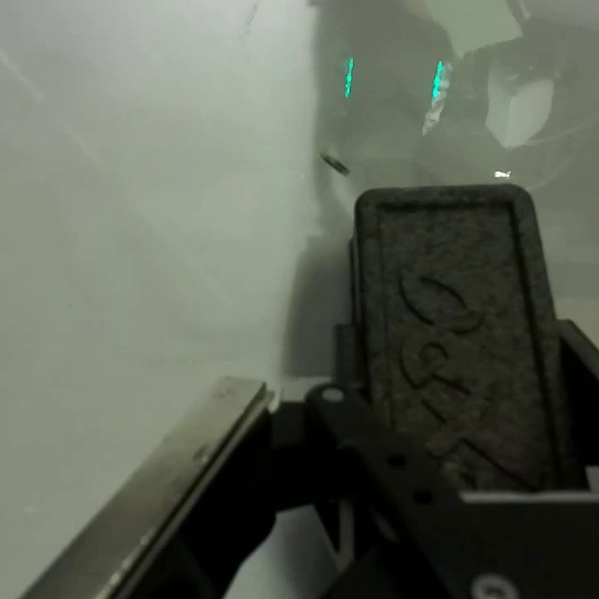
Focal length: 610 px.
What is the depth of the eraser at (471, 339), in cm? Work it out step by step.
Actual size ≈ 5.1 cm
Endpoints: (357, 360), (557, 324)
Size in pixels = √((557 − 357)² + (360 − 324)²) = 203 px
Depth = focal length × actual size / size in pixels = 610 × 5.1 / 203 = 15.3 cm
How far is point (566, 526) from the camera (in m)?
0.090
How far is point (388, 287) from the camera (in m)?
0.156
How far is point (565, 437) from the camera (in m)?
0.138
